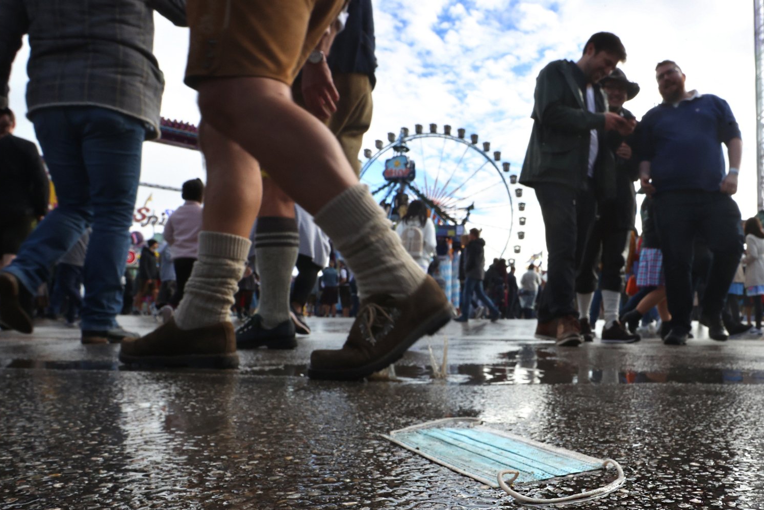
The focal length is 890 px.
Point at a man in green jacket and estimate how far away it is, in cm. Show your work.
Location: (571, 171)
Edges: (559, 344), (596, 32)
Size in the image = √((596 − 559)² + (344 − 32)²) = 314 px
Physical size ≈ 175.2 cm
Depth = focal length × physical size ÷ size in the image = 890 × 175.2 ÷ 314 = 496.6 cm
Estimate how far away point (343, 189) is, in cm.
258.4
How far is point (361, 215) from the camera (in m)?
2.590
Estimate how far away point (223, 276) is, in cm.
301.1
